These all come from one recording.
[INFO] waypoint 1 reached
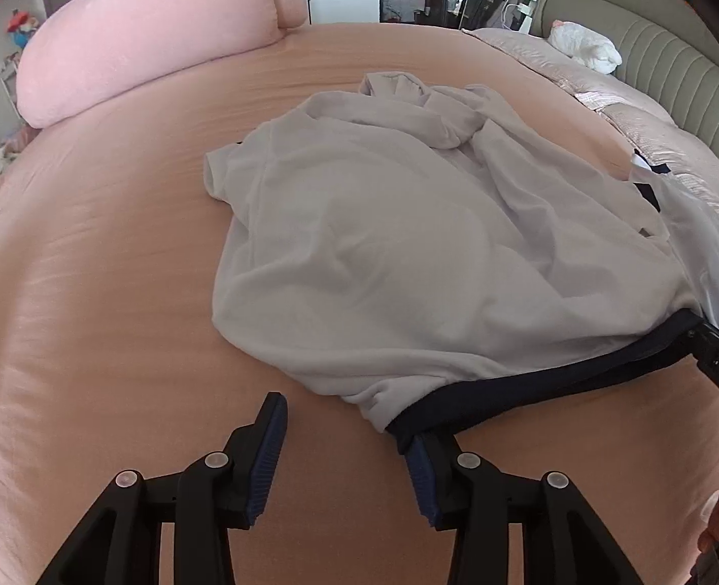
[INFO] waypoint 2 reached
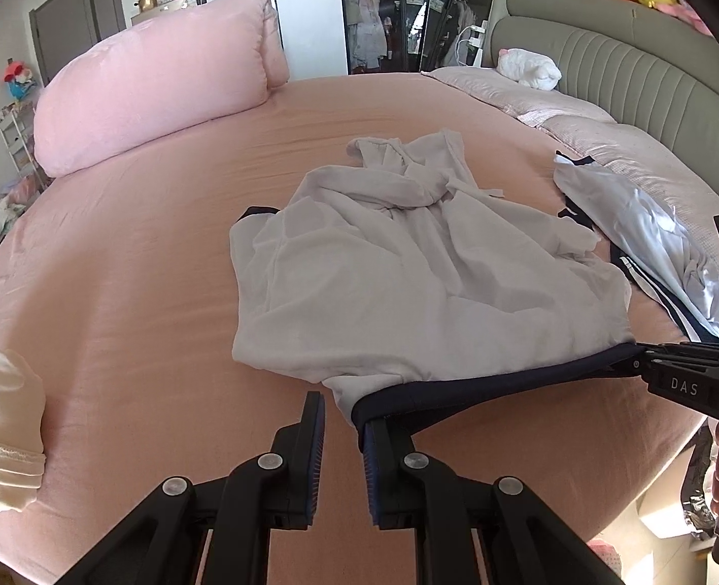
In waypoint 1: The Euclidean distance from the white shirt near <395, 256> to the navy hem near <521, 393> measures 7 cm.
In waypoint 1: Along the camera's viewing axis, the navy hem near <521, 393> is 10 cm out.
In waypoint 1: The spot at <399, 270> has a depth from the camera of 13 cm.
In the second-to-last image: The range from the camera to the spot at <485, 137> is 19 cm.
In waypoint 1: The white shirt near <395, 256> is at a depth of 13 cm.
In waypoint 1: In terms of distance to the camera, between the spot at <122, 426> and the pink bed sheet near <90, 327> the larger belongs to the pink bed sheet near <90, 327>.
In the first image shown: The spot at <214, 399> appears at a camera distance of 13 cm.
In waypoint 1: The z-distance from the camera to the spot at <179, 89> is 40 cm.
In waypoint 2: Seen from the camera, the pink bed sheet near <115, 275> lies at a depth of 29 cm.
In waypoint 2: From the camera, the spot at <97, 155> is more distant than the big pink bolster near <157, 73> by 8 cm.
